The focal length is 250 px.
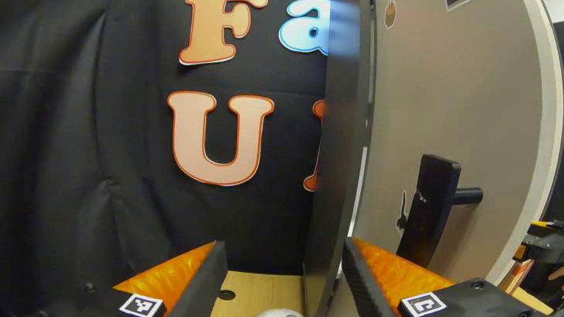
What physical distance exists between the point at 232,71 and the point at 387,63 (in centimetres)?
54.2

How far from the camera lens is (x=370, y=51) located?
0.979ft

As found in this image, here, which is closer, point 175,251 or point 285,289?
point 285,289

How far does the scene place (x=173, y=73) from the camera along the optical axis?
2.269 feet

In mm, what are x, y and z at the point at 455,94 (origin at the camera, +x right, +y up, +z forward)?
(126, 48, 142)

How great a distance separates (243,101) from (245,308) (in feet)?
2.379

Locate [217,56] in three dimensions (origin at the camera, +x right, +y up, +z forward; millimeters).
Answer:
(-201, 351, 681)

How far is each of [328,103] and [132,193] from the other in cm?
71.9

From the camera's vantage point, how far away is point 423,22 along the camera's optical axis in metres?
0.168

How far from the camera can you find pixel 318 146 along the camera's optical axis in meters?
0.741

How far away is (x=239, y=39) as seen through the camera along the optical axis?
0.676 m

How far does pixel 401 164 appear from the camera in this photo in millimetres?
231

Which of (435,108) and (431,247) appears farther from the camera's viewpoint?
(435,108)

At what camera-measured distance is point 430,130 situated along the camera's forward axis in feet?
0.589

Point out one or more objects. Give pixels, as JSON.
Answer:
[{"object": "black handle", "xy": [435, 205]}]

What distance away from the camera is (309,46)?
676mm

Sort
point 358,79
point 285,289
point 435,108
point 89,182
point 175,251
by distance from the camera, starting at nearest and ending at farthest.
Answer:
point 435,108 < point 358,79 < point 89,182 < point 285,289 < point 175,251

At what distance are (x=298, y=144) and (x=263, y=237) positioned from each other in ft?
1.277
